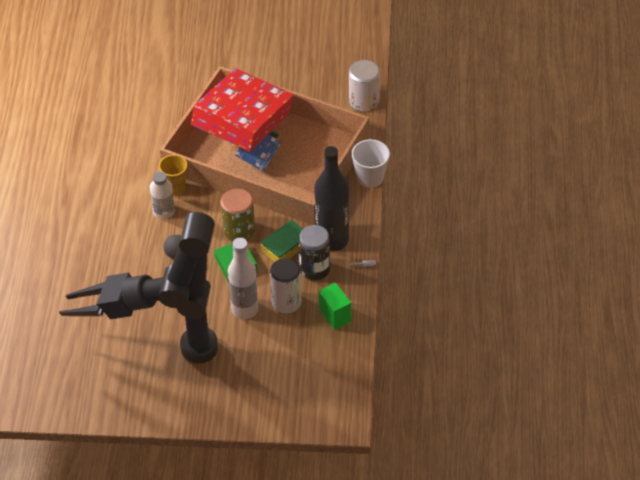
The jar at (314, 252) is how far from the can at (238, 214)? (Unit: m) Use a full sentence. Answer: The distance separating the can at (238, 214) and the jar at (314, 252) is roughly 0.20 m.
Tell me the distance from the viewpoint to the jar at (314, 252). (Unit: m) Use a full sentence. Answer: The picture puts the jar at (314, 252) at a depth of 4.08 m.
Report the point-to-point distance between the bottle at (332, 201) and the box at (334, 306). (Unit: m) Use a full sentence. Answer: In the real scene, the bottle at (332, 201) and the box at (334, 306) are separated by 0.23 m, point to point.
Work out how far the can at (238, 214) is from the camera's viewpoint. (Unit: m) Tell me briefly. Answer: The can at (238, 214) is at a depth of 4.16 m.
How far does point (392, 98) sit from point (250, 93)? (Unit: m) Use a full sentence. Answer: The direct distance between point (250, 93) and point (392, 98) works out to 1.32 m.
Guess how far point (385, 289) is from the lens. (Unit: m) Tell me briefly. Answer: Point (385, 289) is at a depth of 5.15 m.
Find the depth of the bottle at (332, 201). (Unit: m) Use a full sentence. Answer: From where the picture was taken, the bottle at (332, 201) is about 4.08 m away.
I'd like to know the distance between point (385, 289) and point (177, 171). (Unit: m) Tell me briefly. Answer: The distance separating point (385, 289) and point (177, 171) is roughly 1.02 m.
